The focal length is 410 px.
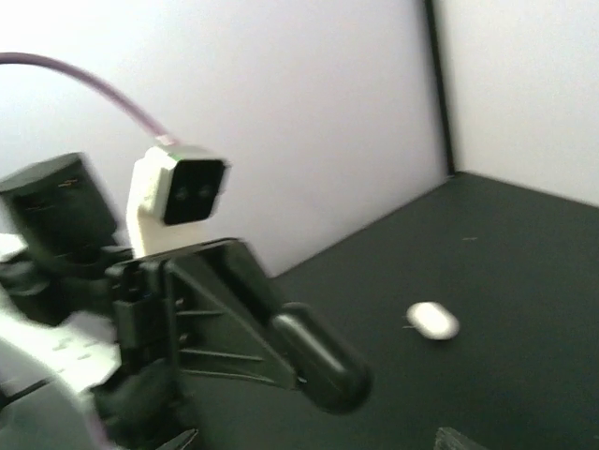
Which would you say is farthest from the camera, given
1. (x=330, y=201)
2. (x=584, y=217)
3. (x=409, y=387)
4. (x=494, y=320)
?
(x=330, y=201)

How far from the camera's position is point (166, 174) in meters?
0.23

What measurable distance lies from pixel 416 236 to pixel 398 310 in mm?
196

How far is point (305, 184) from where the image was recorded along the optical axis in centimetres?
80.8

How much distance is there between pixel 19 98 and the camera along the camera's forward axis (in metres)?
0.57

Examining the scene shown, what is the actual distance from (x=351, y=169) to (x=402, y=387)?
0.48 metres

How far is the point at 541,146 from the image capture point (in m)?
0.72

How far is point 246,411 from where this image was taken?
0.53 m

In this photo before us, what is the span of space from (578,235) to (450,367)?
32.6 centimetres

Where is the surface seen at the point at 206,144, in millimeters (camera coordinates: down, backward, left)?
(-137, -696, 158)

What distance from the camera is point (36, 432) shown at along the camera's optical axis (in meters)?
0.61

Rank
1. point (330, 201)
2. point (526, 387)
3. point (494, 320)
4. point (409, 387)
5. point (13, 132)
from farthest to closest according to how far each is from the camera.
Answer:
point (330, 201) > point (13, 132) > point (494, 320) > point (409, 387) > point (526, 387)

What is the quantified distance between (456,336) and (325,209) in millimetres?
392

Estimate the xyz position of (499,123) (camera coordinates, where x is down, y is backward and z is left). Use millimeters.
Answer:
(-200, -787, -394)

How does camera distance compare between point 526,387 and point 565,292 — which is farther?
point 565,292

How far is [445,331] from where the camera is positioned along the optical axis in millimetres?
525

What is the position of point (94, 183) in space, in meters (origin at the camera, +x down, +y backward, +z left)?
(-0.028, -0.271, 0.136)

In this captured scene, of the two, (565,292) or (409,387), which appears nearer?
(409,387)

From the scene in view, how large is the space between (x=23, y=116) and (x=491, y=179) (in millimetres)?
848

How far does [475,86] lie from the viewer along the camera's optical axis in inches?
31.43

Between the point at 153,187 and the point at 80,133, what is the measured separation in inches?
18.47

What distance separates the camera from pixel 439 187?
0.89 meters

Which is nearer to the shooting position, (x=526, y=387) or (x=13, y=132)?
(x=526, y=387)
